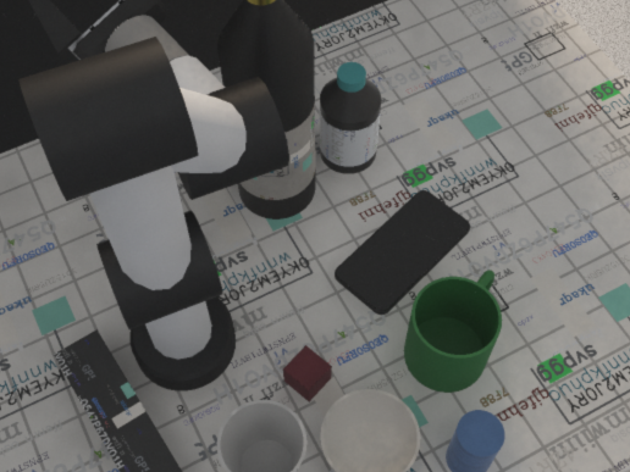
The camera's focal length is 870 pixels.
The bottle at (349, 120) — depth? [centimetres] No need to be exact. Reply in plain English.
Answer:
It's 92 centimetres away.
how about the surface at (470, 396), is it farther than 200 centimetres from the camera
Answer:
no
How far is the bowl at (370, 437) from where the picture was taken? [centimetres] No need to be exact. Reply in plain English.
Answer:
Around 84 centimetres.
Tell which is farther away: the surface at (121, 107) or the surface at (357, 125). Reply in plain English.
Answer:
That would be the surface at (357, 125).
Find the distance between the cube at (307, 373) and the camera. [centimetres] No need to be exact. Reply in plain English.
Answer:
About 84 centimetres from the camera.
